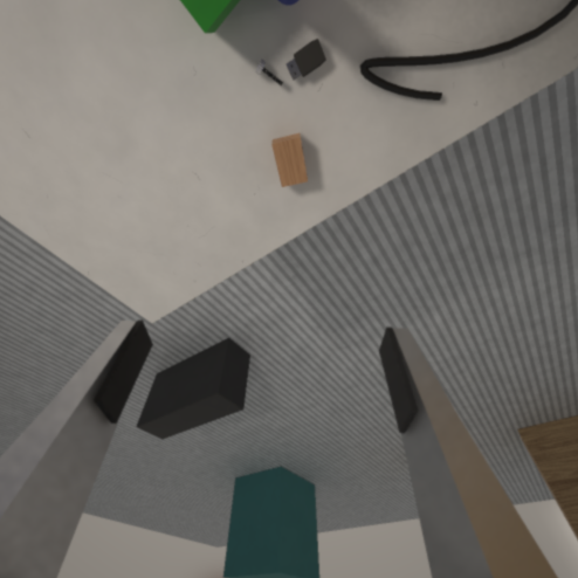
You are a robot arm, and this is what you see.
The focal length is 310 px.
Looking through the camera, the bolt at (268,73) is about 287 mm away.
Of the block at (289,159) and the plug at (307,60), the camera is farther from the block.
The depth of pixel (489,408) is 1917 mm.
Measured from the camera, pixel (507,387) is 1763 mm away.
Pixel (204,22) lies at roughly 241 mm from the camera.
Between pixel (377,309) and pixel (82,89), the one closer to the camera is pixel (82,89).
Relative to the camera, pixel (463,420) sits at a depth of 2016 mm.
